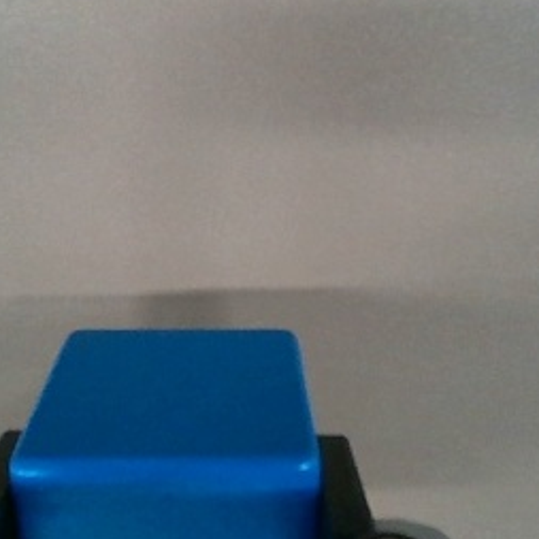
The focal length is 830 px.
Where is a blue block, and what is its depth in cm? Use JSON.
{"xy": [167, 463], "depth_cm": 13.4}
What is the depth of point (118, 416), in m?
0.144
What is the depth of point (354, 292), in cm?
21.0
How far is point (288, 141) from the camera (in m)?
0.200
